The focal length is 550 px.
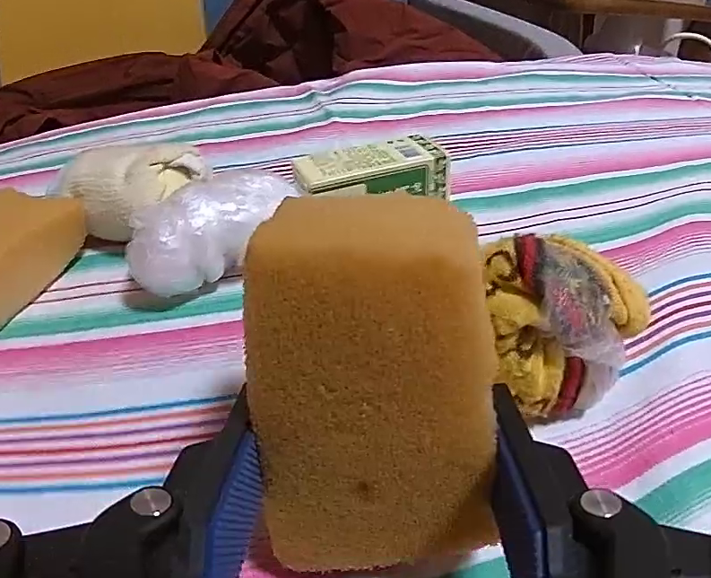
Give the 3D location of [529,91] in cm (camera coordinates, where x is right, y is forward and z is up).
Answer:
(14.0, 40.7, 15.7)

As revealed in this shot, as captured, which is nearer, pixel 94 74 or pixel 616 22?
pixel 94 74

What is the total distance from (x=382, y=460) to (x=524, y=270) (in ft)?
0.228

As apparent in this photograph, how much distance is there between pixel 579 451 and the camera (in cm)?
14.8

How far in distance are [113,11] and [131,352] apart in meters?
0.812

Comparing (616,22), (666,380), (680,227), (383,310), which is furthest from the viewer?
(616,22)

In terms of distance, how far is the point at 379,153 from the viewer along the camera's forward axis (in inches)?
9.86

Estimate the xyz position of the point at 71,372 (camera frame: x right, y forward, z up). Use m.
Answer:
(-0.104, 0.182, -0.032)

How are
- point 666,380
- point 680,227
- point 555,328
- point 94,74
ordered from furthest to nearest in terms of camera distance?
point 94,74
point 680,227
point 666,380
point 555,328

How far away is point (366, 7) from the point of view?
677 millimetres

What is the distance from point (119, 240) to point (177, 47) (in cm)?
72.3

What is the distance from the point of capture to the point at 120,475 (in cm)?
14.7

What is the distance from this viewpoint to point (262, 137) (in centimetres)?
34.5

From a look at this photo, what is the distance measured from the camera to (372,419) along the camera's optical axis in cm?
9.0

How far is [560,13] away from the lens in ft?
2.646

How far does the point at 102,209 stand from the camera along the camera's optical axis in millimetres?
228

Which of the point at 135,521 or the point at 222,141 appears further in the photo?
the point at 222,141

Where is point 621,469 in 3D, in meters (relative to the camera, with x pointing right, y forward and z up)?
(0.076, 0.140, -0.054)

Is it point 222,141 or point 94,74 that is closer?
point 222,141

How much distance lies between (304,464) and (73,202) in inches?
7.46

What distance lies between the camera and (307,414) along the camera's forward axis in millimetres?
91

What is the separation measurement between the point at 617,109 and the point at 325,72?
1.533ft

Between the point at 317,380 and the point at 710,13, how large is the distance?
1215 millimetres
